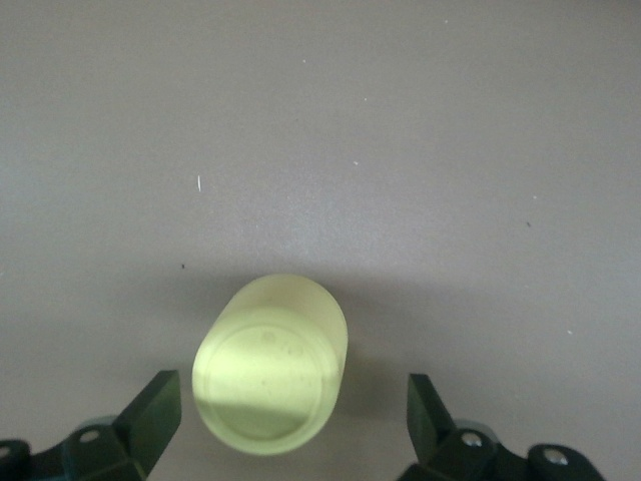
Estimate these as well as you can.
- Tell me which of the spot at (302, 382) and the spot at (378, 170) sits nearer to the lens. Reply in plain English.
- The spot at (302, 382) is nearer.
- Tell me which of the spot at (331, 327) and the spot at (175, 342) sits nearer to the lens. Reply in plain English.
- The spot at (331, 327) is nearer.
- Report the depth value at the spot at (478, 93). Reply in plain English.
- Looks like 9.2 inches.
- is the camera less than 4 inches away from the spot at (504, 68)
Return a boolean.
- False
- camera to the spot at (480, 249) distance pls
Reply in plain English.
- Looks like 9.0 inches.
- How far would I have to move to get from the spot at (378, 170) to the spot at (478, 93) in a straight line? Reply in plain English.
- Best guess: 3.1 inches.
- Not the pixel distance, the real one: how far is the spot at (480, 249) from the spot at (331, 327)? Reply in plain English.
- Roughly 4.5 inches in a straight line.
